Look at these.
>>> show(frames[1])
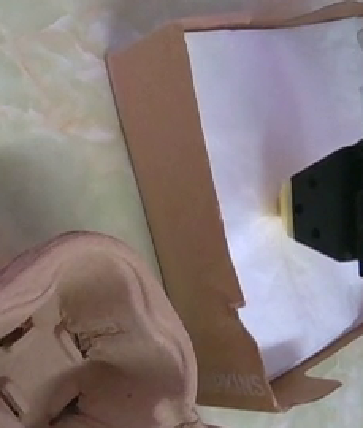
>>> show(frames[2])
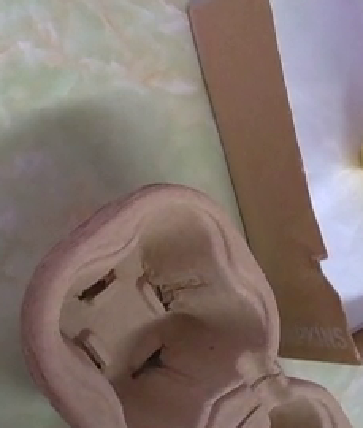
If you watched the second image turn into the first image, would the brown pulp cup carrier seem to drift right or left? left
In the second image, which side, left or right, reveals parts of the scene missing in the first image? left
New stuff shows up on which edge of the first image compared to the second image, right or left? right
